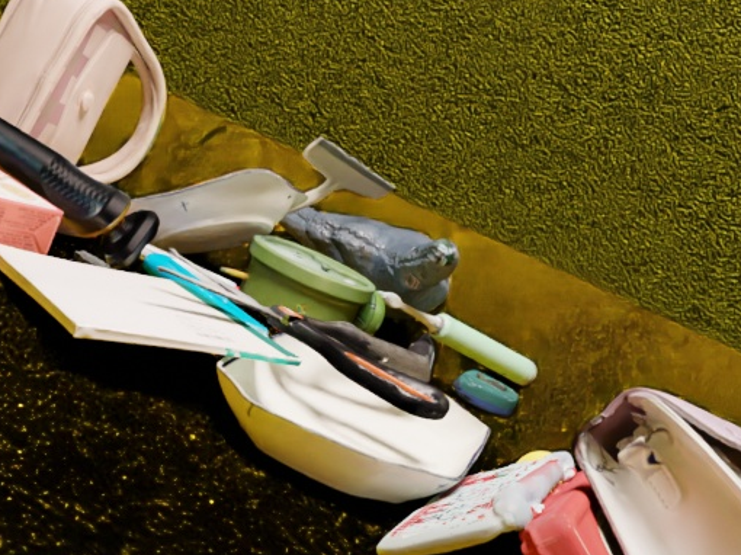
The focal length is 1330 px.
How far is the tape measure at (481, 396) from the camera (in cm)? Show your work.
Edges: (457, 377), (515, 409)
Actual size across the view ≈ 5.9 cm
Apparent size = √((515 − 457)² + (409 − 377)²) = 66 px
Depth = focal length × actual size / apparent size = 1330 × 5.9 / 66 = 118.9 cm
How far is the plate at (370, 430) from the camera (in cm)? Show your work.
Edges: (217, 366), (472, 466)
Actual size across the view ≈ 17.6 cm
Apparent size = √((472 − 217)² + (466 − 366)²) = 274 px
Depth = focal length × actual size / apparent size = 1330 × 17.6 / 274 = 85.4 cm
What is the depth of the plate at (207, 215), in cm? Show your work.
Edges: (154, 238), (304, 198)
Actual size across the view ≈ 13.8 cm
Apparent size = √((304 − 154)² + (238 − 198)²) = 155 px
Depth = focal length × actual size / apparent size = 1330 × 13.8 / 155 = 118.4 cm
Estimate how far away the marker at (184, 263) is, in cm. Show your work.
Edges: (80, 256), (239, 288)
Actual size across the view ≈ 13.9 cm
Apparent size = √((239 − 80)² + (288 − 256)²) = 162 px
Depth = focal length × actual size / apparent size = 1330 × 13.9 / 162 = 114.1 cm
